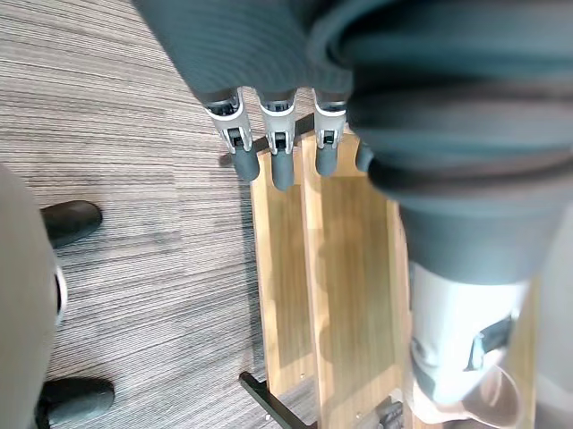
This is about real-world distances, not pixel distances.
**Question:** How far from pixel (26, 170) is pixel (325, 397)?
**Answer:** 0.599 m

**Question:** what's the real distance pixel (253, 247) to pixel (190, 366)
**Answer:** 0.291 m

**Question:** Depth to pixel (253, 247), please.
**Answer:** 0.661 m

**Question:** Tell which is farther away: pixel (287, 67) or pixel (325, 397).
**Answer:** pixel (325, 397)

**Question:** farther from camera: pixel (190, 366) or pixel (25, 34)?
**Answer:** pixel (190, 366)

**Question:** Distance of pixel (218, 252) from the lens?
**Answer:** 0.607 m

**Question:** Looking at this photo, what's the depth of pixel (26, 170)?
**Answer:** 0.419 m

